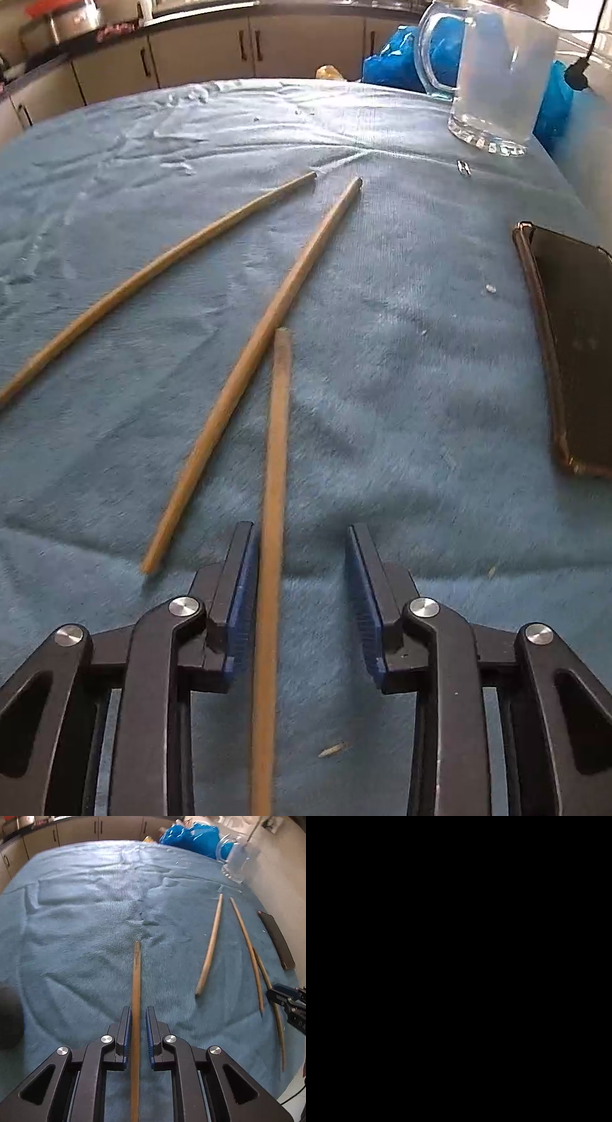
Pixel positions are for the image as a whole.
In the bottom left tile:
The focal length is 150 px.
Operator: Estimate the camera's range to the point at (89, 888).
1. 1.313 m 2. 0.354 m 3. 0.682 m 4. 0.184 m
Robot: 4
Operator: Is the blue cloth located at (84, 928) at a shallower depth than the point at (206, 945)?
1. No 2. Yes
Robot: 2
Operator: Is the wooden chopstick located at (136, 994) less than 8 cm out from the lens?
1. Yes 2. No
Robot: 2
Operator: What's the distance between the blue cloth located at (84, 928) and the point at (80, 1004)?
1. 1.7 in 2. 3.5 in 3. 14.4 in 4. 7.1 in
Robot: 2
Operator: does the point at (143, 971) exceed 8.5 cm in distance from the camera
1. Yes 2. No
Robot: 1
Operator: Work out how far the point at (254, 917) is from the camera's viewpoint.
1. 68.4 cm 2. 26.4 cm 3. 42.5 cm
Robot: 2
